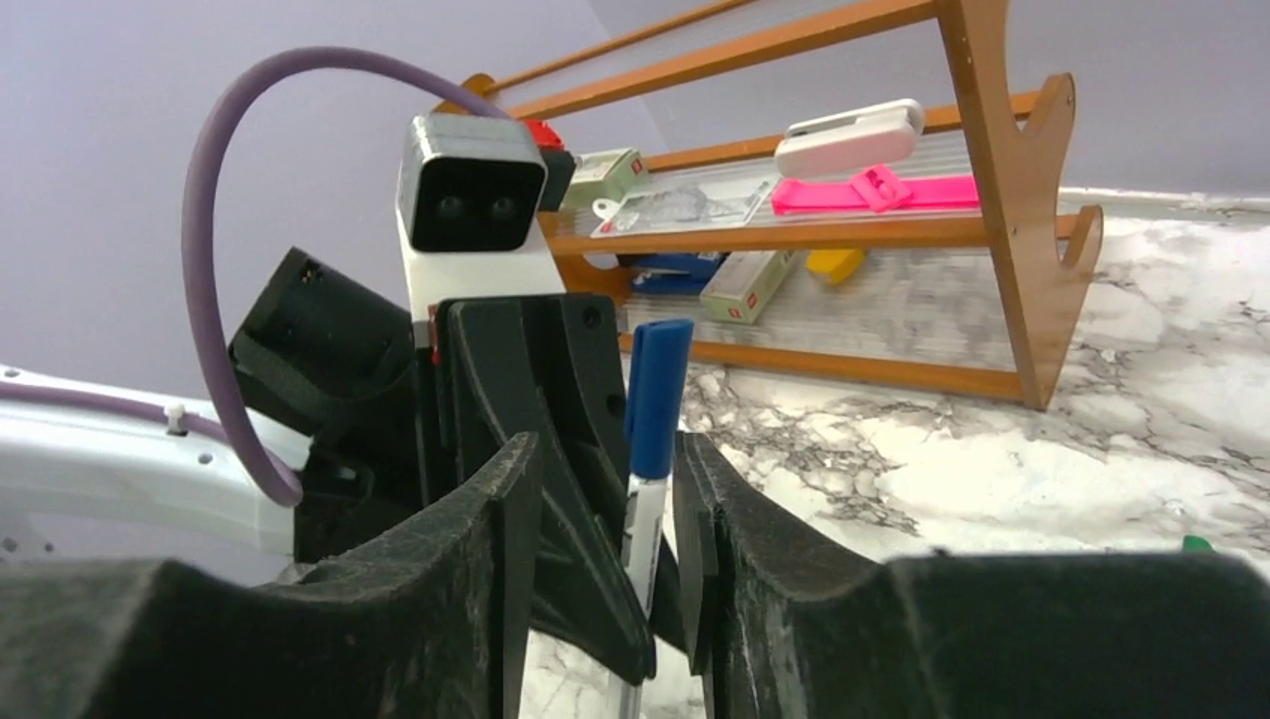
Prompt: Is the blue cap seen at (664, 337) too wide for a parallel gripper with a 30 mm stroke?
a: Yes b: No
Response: b: No

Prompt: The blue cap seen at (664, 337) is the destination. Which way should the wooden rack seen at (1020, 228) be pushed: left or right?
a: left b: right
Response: a: left

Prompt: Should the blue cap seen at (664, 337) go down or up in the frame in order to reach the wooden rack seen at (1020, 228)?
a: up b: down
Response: a: up

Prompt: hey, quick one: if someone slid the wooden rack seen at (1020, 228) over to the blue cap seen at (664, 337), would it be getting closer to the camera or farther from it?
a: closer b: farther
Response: a: closer

